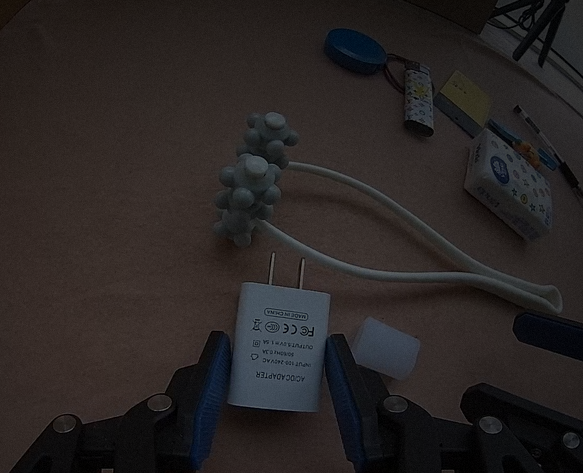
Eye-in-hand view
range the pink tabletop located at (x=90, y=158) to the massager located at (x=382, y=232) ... 16 centimetres
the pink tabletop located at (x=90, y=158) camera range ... 15 centimetres
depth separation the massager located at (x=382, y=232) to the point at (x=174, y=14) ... 4 centimetres
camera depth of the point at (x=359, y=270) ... 15 centimetres
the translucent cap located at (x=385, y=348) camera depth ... 13 centimetres
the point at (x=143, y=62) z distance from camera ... 18 centimetres
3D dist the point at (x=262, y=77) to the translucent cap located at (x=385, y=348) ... 18 centimetres
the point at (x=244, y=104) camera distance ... 18 centimetres
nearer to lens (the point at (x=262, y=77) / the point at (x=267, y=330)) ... the point at (x=267, y=330)
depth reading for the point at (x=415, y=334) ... 15 centimetres
